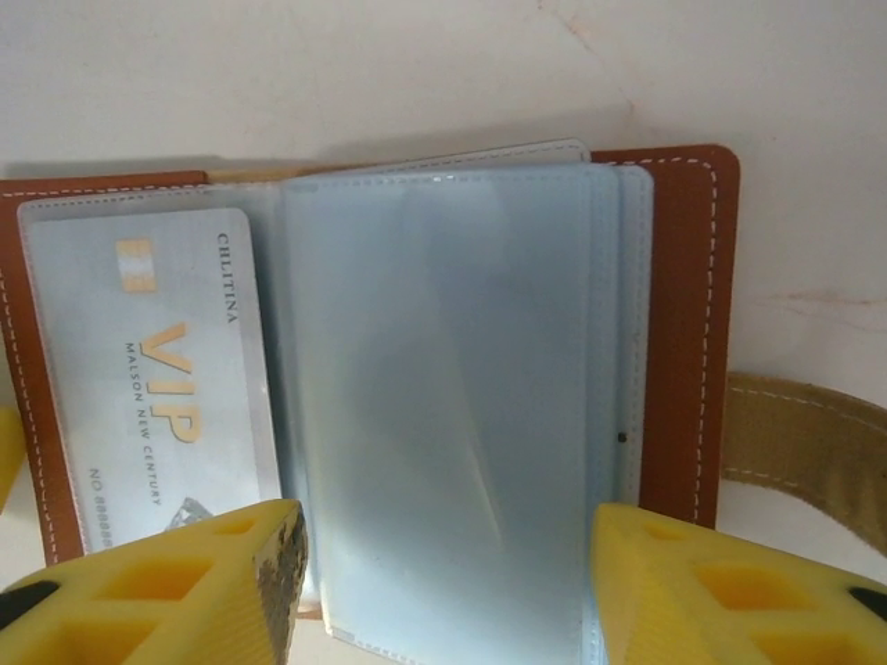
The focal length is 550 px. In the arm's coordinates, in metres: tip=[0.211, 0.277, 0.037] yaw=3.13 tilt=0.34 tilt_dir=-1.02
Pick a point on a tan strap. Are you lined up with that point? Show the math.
Tan strap: at (804, 431)
Going straight down, the gripper lands at: (457, 503)
Error right in the image ≈ 0.062 m
Error up in the image ≈ 0.016 m
Image right, in the arm's axes = (cos(yaw), sin(yaw)) = (cos(3.13), sin(3.13)) = (-1.000, 0.012)
Image up, in the arm's axes = (-sin(yaw), cos(yaw)) = (-0.012, -1.000)
Move = error right × image right + error up × image up = 0.062 × (-1.000, 0.012) + 0.016 × (-0.012, -1.000) = (-0.062, -0.015) m
Target = tip + move = (0.211, 0.277) + (-0.062, -0.015) = (0.149, 0.262) m
Length of the move = √((-0.062)² + (-0.015)²) = 0.064 m
Lined up (within 0.02 m)? 0.064 ≥ 0.02, so no
